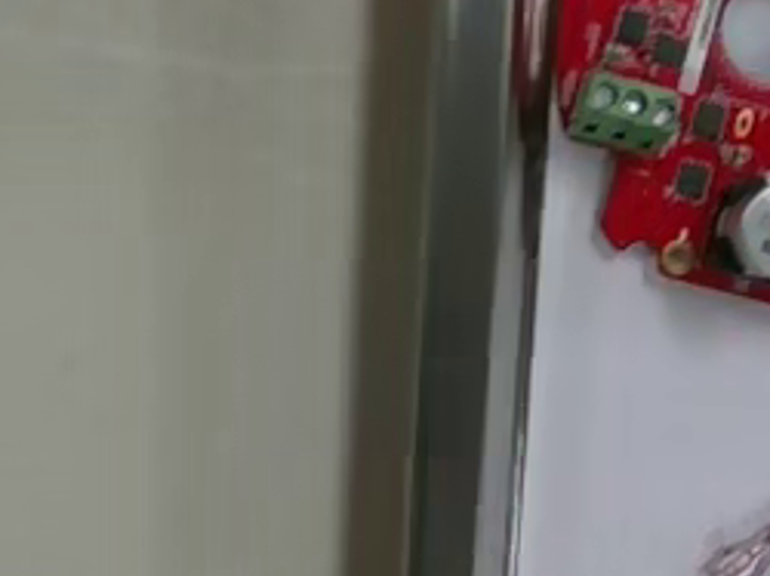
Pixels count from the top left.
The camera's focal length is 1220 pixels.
Prompt: If we cropped this photo down to only its right half, would the green terminal block located at (x=608, y=109) still be in it?
Response: Yes

Prompt: In a 1x2 grid whose cells are indexed by increasing x, which cell contains the green terminal block located at (x=608, y=109), column 0 or column 1?
Response: Column 1

